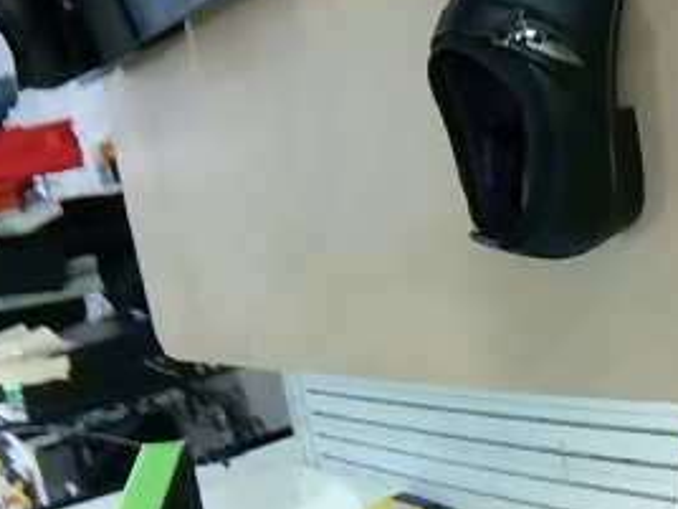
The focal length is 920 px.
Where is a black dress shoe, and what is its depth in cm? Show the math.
Position in the image: (524, 44)
Opposite edges: (435, 33), (619, 17)
Apparent size = sqrt((619 - 435)**2 + (33 - 17)**2) = 185 px
Physical size ~ 10.2 cm
Depth = focal length * physical size / apparent size = 920 * 10.2 / 185 = 50.7 cm
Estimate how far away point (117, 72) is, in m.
1.13
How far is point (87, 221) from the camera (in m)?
2.19
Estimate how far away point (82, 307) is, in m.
2.13
